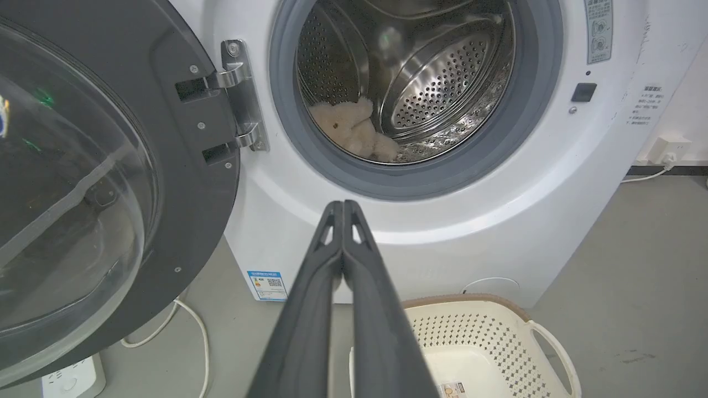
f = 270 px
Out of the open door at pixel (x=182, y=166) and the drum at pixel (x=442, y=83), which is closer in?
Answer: the open door
